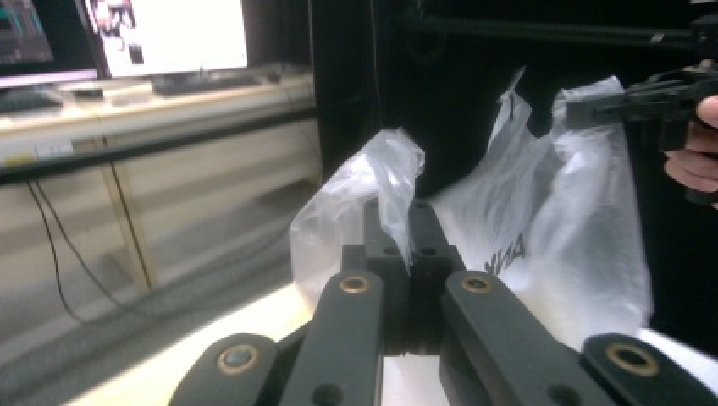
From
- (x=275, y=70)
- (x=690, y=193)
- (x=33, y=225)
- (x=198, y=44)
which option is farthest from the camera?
(x=275, y=70)

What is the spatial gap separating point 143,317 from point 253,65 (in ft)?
4.270

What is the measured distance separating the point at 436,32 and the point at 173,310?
4.801ft

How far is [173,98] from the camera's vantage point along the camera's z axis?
4.599ft

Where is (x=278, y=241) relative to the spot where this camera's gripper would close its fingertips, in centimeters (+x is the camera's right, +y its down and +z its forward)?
(-42.0, 18.4, 175.6)

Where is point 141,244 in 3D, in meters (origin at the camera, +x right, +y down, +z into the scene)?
(-0.863, 0.163, 1.447)

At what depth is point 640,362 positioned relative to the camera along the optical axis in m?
0.054

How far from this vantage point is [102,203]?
1.292 m

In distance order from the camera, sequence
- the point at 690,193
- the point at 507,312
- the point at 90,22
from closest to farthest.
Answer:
the point at 507,312, the point at 690,193, the point at 90,22

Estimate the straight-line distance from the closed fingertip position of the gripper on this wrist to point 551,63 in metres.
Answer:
1.282

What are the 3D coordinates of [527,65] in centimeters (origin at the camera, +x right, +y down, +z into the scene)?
(55.2, -45.5, 120.1)

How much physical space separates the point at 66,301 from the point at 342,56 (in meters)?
1.370

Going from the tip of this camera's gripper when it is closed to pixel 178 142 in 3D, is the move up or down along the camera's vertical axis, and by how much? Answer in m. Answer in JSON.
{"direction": "up", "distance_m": 0.176}

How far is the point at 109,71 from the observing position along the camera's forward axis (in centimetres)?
144.2

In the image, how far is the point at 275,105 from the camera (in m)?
1.669

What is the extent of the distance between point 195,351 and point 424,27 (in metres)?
1.301

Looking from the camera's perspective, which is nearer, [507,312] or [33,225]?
[507,312]

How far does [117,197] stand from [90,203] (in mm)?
84

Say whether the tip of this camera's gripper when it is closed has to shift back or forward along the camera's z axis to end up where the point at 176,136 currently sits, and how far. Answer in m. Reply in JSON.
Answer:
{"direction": "forward", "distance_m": 0.902}

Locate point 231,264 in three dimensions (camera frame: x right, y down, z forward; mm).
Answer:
(-593, 284, 1697)

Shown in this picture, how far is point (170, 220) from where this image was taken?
59.33 inches

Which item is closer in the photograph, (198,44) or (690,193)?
(690,193)

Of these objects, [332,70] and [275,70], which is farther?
[275,70]

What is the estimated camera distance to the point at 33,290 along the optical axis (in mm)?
1280

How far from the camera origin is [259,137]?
1.704m

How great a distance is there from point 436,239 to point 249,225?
196.9 cm

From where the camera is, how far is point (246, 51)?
73.13 inches
